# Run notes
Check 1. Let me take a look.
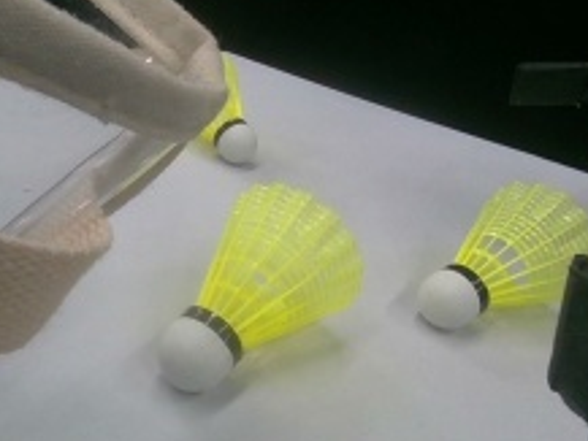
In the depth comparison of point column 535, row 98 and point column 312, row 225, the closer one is point column 312, row 225.
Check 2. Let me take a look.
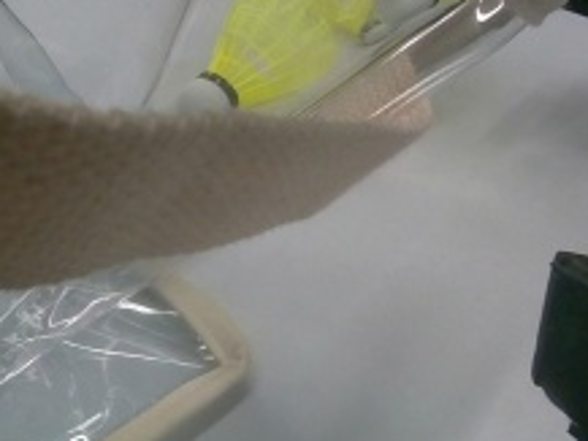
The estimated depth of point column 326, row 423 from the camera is 178 mm.
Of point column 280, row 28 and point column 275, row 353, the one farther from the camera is point column 280, row 28.
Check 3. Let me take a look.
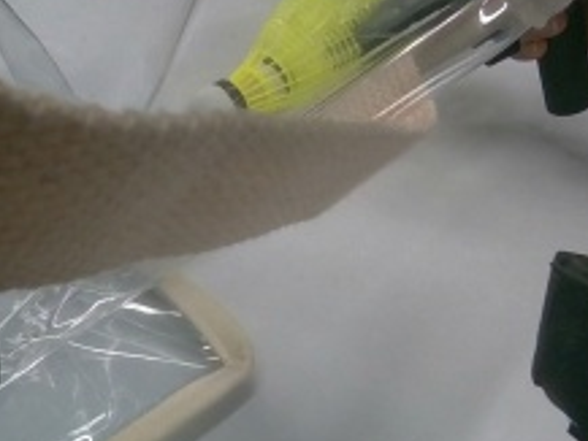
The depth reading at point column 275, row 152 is 68 mm.
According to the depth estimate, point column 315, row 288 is 222 mm from the camera.
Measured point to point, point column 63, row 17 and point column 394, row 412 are 304 mm apart.
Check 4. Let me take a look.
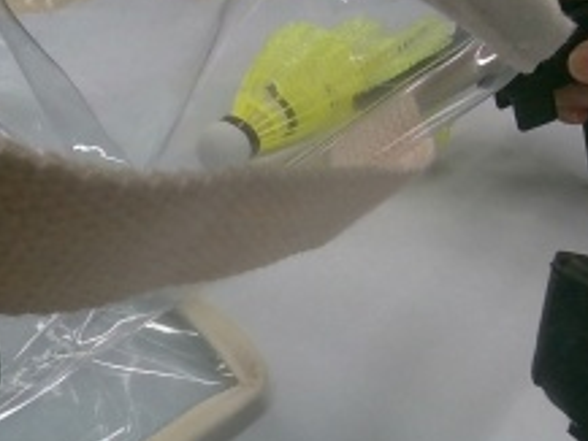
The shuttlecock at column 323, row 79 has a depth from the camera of 300 mm.
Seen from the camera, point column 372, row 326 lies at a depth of 229 mm.
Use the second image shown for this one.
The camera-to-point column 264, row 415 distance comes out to 174 mm.
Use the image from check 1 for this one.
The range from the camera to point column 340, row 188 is 401 mm.
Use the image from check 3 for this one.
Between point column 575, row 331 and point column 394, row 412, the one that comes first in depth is point column 575, row 331.
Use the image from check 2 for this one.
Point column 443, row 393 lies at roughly 198 mm from the camera.
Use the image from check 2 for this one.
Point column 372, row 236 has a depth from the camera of 253 mm.
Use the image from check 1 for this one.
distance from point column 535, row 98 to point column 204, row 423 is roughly 296 mm
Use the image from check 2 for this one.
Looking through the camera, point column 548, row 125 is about 373 mm away.
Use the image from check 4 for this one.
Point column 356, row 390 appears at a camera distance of 203 mm.
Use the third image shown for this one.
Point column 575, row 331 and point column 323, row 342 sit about 120 mm from each other.
